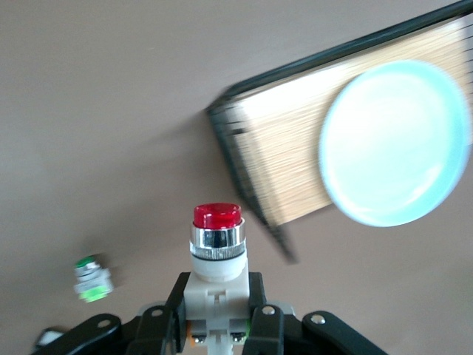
how big is the small green-capped push-button switch lengthwise
No need to be exact.
~7 cm
What's the z-distance of the small green-capped push-button switch from the camera? No need to be exact.
~44 cm
